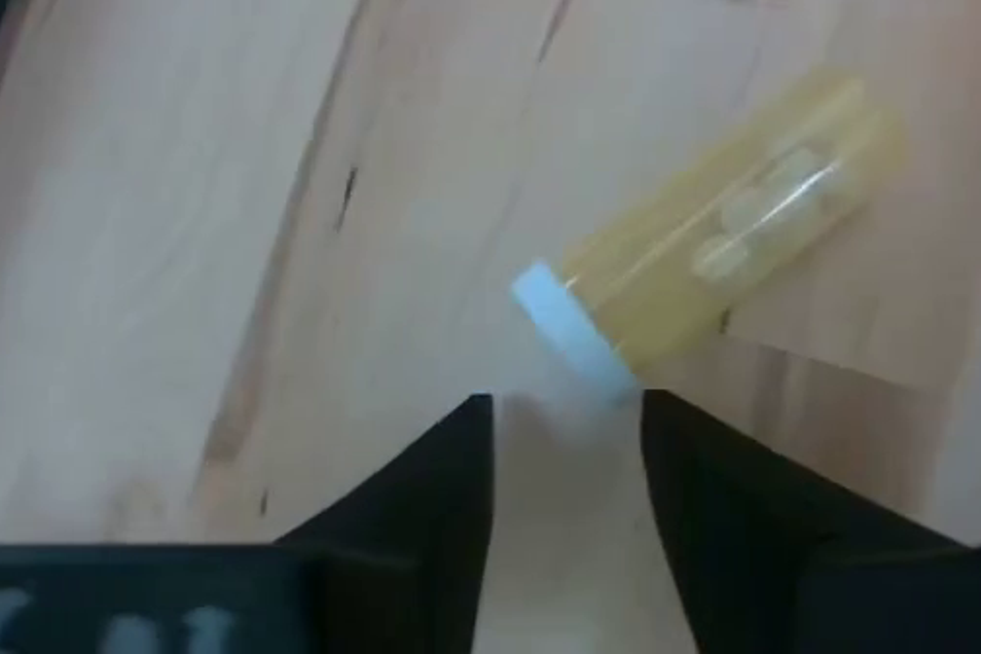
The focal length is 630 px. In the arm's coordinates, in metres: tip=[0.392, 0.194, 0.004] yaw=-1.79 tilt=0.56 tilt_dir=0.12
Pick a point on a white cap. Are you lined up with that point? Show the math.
White cap: at (559, 314)
Spot straight below the gripper: (571, 419)
Offset right in the picture: about -0.001 m
Offset up in the picture: about 0.018 m
Picture right, in the arm's axes = (cos(yaw), sin(yaw)) = (cos(-1.79), sin(-1.79)) = (-0.217, -0.976)
Picture up, in the arm's axes = (-sin(yaw), cos(yaw)) = (0.976, -0.217)
Move = offset right * picture right + offset up * picture up = -0.001 * (-0.217, -0.976) + 0.018 * (0.976, -0.217) = (0.018, -0.003) m
New position = tip + move = (0.392, 0.194) + (0.018, -0.003) = (0.410, 0.191) m
Length of the move = sqrt(0.018^2 + (-0.003)^2) = 0.018 m
Lined up (within 0.02 m)? 0.018 < 0.02, so yes
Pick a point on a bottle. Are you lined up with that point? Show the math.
Bottle: at (637, 292)
Spot straight below the gripper: (571, 419)
Offset right in the picture: about 0.013 m
Offset up in the picture: about 0.021 m
Picture right, in the arm's axes = (cos(yaw), sin(yaw)) = (cos(-1.79), sin(-1.79)) = (-0.217, -0.976)
Picture up, in the arm's axes = (-sin(yaw), cos(yaw)) = (0.976, -0.217)
Move = offset right * picture right + offset up * picture up = 0.013 * (-0.217, -0.976) + 0.021 * (0.976, -0.217) = (0.018, -0.017) m
New position = tip + move = (0.392, 0.194) + (0.018, -0.017) = (0.410, 0.177) m
Length of the move = sqrt(0.018^2 + (-0.017)^2) = 0.025 m
Lined up (within 0.02 m)? 0.025 >= 0.02, so no
